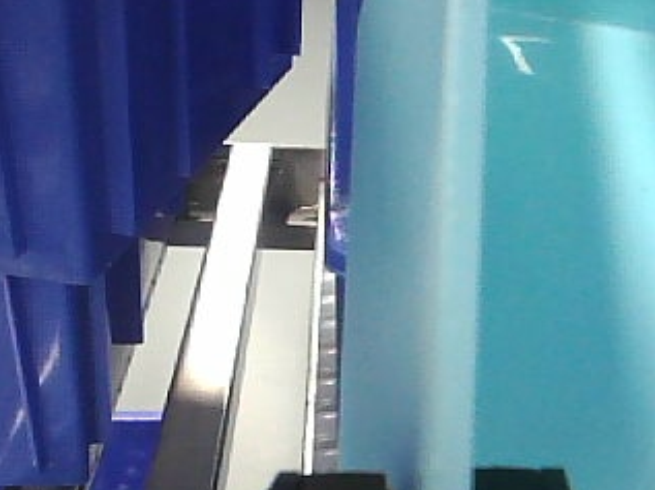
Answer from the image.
1. Range to the spot at pixel <112, 7> (m)?
approx. 0.400 m
2. Need depth of the spot at pixel <69, 476> from the camera. I need it in m.
approx. 0.585 m
3. Measure the spot at pixel <25, 172> to the spot at pixel <69, 476>, straight line. I need it in m.
approx. 0.225 m
4. Does the spot at pixel <513, 164> appear closer to the camera than the spot at pixel <468, 360> in this picture? (yes/no)
no
5. The spot at pixel <106, 168>: more than 0.2 m from the lens or not? (yes/no)
yes
6. Estimate how far from the lens the spot at pixel <25, 172> is. I need it in m.
approx. 0.427 m
7. How far does the camera sit from the spot at pixel <139, 224> (m)?
approx. 0.462 m
